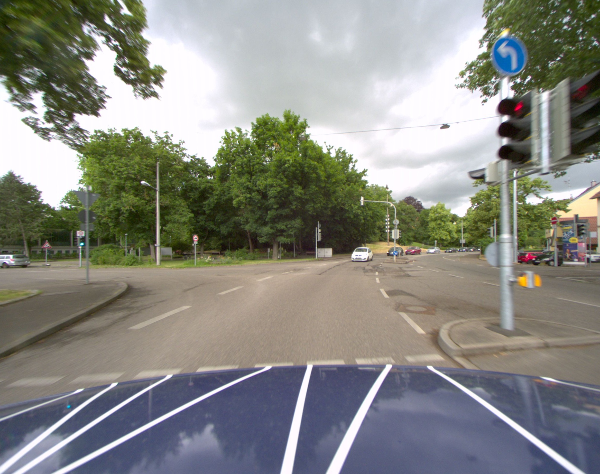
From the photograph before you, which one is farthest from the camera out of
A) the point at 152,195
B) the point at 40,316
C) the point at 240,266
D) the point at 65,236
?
the point at 65,236

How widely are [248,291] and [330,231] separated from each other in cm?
3193

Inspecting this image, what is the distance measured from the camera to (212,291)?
362 inches

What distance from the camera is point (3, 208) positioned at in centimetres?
3520

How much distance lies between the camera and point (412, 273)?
50.0 ft

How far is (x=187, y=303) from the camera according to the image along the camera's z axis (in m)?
7.27

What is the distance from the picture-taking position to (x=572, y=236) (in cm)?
1940

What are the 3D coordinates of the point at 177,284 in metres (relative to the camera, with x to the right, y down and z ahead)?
(-5.75, 2.26, 11.32)

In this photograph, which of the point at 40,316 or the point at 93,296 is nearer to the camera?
the point at 40,316

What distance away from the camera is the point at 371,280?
39.1ft

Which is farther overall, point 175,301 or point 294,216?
point 294,216

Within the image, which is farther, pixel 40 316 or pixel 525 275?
pixel 525 275

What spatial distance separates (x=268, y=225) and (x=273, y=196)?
17.8ft

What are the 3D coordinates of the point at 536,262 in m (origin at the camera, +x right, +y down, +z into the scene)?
(24.67, 2.69, 23.02)

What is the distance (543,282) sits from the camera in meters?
10.9

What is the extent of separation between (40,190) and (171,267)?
4380 cm

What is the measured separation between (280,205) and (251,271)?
1196cm

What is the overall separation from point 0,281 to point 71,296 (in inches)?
470

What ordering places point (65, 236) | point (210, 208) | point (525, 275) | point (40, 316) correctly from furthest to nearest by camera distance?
point (65, 236) → point (210, 208) → point (525, 275) → point (40, 316)

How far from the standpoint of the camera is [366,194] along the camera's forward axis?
33.7m

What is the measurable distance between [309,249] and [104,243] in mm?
47736

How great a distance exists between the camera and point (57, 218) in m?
48.6

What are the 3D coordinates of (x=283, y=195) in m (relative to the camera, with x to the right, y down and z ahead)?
(-1.56, -4.17, 23.96)
